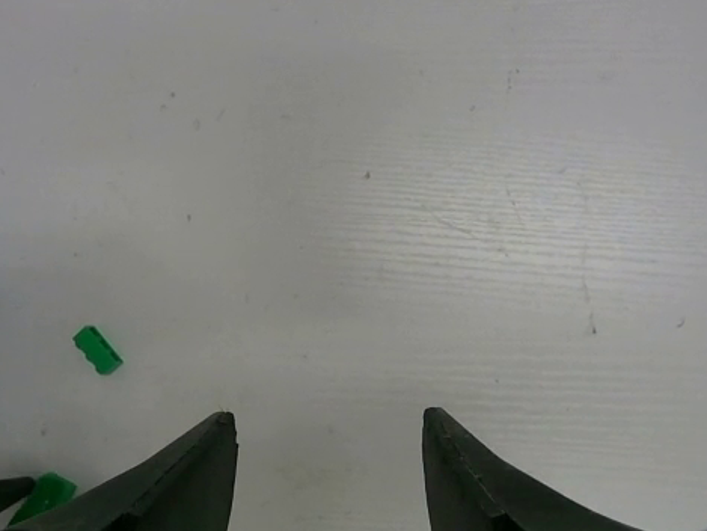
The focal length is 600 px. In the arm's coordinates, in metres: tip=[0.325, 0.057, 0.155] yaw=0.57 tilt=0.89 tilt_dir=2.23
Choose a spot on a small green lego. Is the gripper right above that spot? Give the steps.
Small green lego: at (97, 352)
Where the gripper would land: (372, 390)
Error right in the image ≈ -0.131 m
Error up in the image ≈ 0.018 m
Image right, in the arm's axes = (cos(yaw), sin(yaw)) = (cos(0.57), sin(0.57)) = (0.842, 0.540)
Image up, in the arm's axes = (-sin(yaw), cos(yaw)) = (-0.540, 0.842)
Move = error right * image right + error up * image up = -0.131 * (0.842, 0.540) + 0.018 * (-0.540, 0.842) = (-0.120, -0.056) m
Goal = tip + move = (0.325, 0.057) + (-0.120, -0.056) = (0.205, 0.001) m
Distance to move = sqrt((-0.120)^2 + (-0.056)^2) = 0.132 m
Lined up (within 0.02 m)? 0.132 >= 0.02, so no
